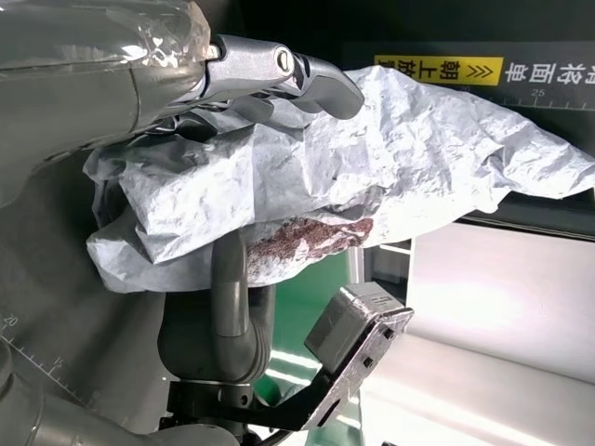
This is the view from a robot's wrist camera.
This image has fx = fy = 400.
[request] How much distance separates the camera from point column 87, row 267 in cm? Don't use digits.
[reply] Twenty-two centimetres
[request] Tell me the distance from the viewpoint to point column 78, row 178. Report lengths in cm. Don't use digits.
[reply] Twenty centimetres
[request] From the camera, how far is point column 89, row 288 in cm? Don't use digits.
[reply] Twenty-two centimetres
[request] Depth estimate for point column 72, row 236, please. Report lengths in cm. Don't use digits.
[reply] Twenty-one centimetres
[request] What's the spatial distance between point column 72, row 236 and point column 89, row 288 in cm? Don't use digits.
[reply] Three centimetres
